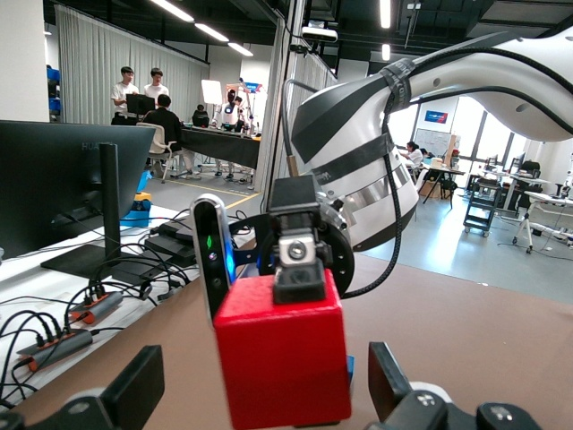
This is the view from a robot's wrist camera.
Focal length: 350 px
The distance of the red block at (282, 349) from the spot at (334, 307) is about 3.6 cm.
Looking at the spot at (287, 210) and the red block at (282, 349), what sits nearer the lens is the red block at (282, 349).
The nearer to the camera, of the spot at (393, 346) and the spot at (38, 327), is the spot at (38, 327).
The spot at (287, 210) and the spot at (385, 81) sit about 24.6 cm from each other.
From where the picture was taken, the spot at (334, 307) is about 17.8 cm away.
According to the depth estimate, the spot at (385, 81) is 39.0 cm from the camera.
